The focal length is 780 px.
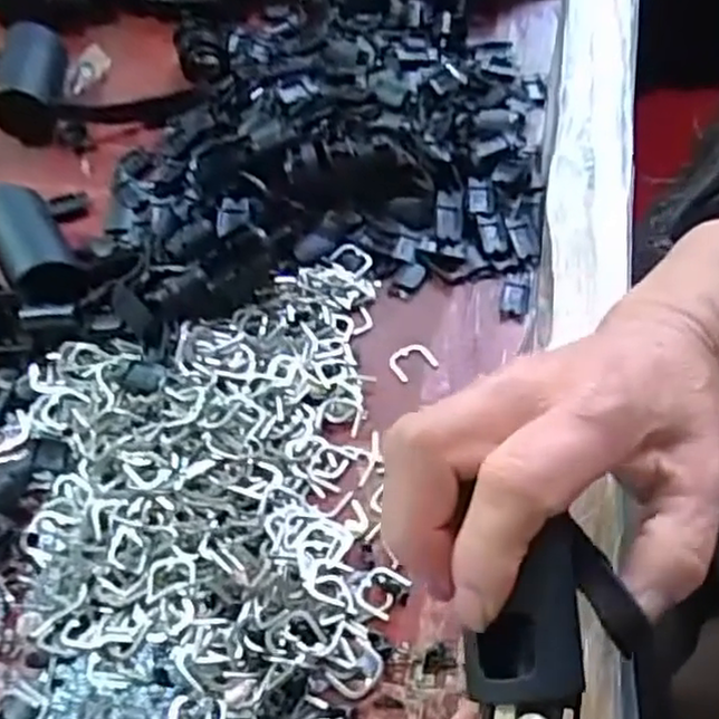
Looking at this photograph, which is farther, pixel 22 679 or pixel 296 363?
pixel 296 363

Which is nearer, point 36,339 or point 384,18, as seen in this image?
point 36,339

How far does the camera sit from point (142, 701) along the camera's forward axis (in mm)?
265

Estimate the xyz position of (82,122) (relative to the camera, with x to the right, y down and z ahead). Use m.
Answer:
(-0.144, -0.123, 0.478)

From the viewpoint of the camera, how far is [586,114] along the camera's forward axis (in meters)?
0.45

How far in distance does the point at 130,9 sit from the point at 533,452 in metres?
0.48

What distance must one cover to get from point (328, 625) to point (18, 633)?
0.368 feet

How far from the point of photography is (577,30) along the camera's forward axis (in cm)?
48.9

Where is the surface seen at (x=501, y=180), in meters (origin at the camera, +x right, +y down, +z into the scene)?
(0.075, -0.090, 0.413)

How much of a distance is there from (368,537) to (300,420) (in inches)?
2.42

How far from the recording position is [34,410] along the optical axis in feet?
1.18

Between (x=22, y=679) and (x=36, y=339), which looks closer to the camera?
(x=22, y=679)

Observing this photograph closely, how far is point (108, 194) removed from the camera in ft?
1.50

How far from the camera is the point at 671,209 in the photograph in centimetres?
60.8

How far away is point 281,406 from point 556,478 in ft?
0.60

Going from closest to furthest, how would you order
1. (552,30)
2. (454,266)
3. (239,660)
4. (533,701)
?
(533,701) < (239,660) < (454,266) < (552,30)

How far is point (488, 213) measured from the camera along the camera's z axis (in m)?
0.41

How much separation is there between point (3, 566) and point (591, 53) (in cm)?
41.0

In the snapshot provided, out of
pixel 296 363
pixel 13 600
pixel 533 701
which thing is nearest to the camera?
pixel 533 701

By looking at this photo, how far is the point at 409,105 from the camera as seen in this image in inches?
17.35

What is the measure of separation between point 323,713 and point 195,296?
186 mm

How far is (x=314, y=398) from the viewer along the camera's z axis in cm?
34.7

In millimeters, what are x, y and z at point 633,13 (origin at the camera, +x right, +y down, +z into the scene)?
(174, -213, 504)
